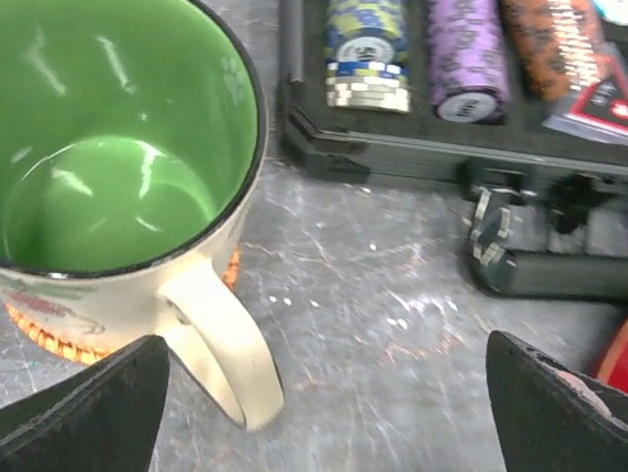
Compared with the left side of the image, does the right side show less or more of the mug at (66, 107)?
less
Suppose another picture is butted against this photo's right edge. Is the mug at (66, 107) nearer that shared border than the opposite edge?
no
